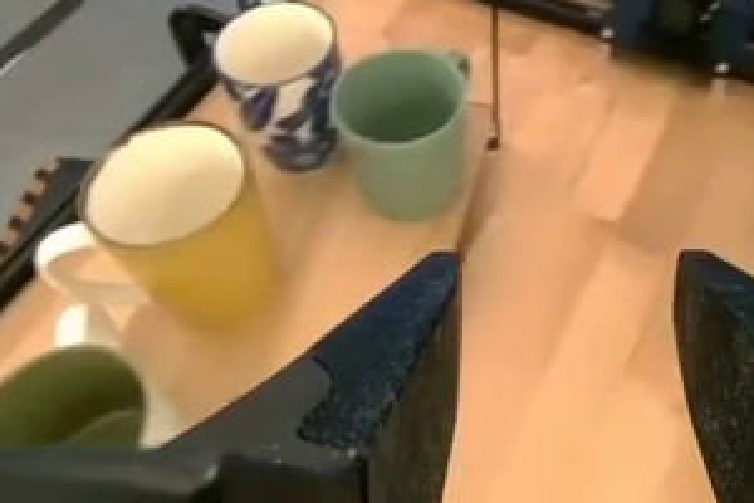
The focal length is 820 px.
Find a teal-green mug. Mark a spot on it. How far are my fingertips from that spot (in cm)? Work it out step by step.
Where the fingertips would meet: at (565, 281), depth ≈ 11.0 cm
Teal-green mug: at (400, 91), depth ≈ 56.8 cm
Forward = object depth − fingertip depth = 56.8 − 11.0 = 45.8 cm
Right of the fingertips ≈ -7.2 cm
Down from the fingertips ≈ -5.2 cm
Straight-line distance = √(forward² + right² + down²) = √(45.8² + (-7.2)² + (-5.2)²) = 46.7 cm
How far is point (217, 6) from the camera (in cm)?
210.4
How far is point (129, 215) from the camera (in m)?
0.46
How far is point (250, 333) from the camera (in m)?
0.53
